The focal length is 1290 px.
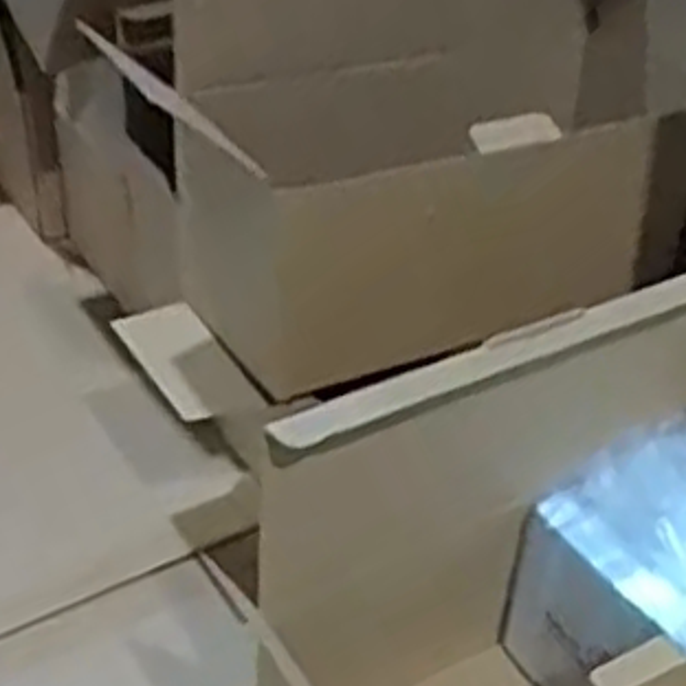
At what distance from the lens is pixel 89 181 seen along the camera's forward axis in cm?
74.3

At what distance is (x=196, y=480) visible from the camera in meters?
0.647

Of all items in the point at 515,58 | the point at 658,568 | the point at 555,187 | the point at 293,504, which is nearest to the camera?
the point at 293,504

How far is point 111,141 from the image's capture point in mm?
680

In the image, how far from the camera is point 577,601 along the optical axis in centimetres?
51.6

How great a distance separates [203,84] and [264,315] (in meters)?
0.103

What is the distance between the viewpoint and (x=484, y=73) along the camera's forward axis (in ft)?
2.078

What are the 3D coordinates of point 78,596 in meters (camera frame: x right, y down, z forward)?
(-0.119, 0.114, 0.579)

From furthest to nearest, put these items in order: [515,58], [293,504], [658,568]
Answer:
[515,58] > [658,568] > [293,504]

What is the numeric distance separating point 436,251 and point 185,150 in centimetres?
11.3

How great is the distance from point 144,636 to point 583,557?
20.1 centimetres

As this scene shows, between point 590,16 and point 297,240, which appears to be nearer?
point 297,240

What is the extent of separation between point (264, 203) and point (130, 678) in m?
0.211

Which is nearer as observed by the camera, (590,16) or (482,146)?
(482,146)

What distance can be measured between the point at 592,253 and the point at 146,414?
10.17 inches

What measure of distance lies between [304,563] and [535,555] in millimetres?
113

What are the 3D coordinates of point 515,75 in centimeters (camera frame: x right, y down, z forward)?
(8.4, -12.9, 64.0)

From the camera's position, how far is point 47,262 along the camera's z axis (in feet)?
2.555

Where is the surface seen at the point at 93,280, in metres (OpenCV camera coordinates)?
(-0.144, -0.035, 0.767)

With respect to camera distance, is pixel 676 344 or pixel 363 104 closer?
pixel 676 344

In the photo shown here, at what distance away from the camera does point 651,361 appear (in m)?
0.505

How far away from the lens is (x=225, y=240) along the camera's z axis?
20.64 inches

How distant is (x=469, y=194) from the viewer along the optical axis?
0.541 metres
